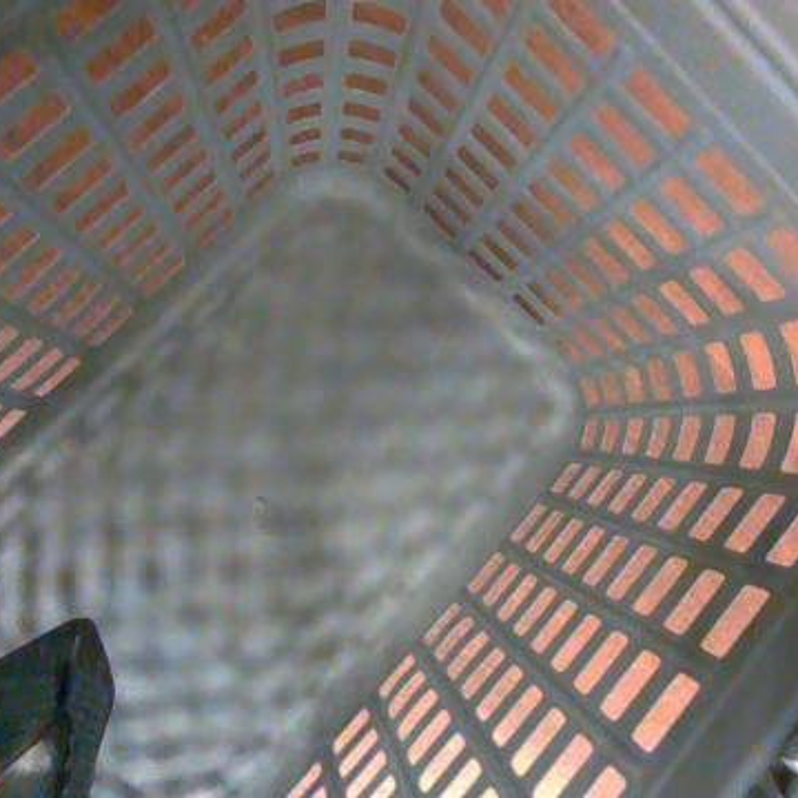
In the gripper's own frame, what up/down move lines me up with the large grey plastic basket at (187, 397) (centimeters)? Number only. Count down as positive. 9.8
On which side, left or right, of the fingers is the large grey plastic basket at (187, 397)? left
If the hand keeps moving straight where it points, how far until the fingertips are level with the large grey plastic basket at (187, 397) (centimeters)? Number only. 28.0
